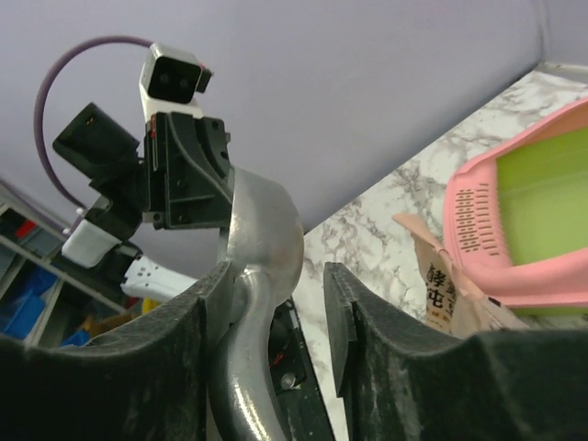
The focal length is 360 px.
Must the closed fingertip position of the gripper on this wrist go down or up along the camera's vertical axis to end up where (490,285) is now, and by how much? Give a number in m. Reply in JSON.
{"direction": "down", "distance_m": 0.059}

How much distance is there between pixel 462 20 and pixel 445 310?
24.73 inches

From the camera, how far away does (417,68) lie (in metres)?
0.754

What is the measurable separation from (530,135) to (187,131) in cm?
48.5

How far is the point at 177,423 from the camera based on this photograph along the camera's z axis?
0.236ft

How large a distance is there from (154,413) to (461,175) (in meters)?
0.598

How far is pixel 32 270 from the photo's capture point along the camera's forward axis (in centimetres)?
209.9

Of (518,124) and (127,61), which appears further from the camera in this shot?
(518,124)

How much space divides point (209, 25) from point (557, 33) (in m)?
0.689

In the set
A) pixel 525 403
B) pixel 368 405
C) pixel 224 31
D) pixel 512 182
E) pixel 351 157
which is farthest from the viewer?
pixel 351 157

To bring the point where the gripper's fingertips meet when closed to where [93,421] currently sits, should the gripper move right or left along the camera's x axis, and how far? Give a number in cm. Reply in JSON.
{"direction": "left", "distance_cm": 1.8}

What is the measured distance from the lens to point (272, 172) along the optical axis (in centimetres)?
82.1

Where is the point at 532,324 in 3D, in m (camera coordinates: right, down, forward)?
(0.312, 0.135, 0.472)

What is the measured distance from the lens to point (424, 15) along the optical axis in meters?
0.697

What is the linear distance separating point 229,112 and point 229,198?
1.670 feet

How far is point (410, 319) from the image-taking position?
83mm

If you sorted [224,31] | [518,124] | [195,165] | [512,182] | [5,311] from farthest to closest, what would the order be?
[5,311]
[518,124]
[224,31]
[512,182]
[195,165]

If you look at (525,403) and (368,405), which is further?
(368,405)

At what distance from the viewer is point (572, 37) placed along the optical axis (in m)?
0.697

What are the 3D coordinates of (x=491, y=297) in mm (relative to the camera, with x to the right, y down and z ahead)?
(243, 93, 444)

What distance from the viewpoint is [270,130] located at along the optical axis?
76.5 centimetres

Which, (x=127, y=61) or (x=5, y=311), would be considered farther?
(x=5, y=311)

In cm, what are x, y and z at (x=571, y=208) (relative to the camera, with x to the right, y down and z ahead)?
(41.2, -2.1, 53.2)

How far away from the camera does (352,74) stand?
73.3cm

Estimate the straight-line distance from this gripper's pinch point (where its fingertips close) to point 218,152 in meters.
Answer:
0.193

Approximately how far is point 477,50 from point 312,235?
53.4cm

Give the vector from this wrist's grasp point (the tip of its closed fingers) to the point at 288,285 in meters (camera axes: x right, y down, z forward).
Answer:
(0.003, 0.014, 0.039)
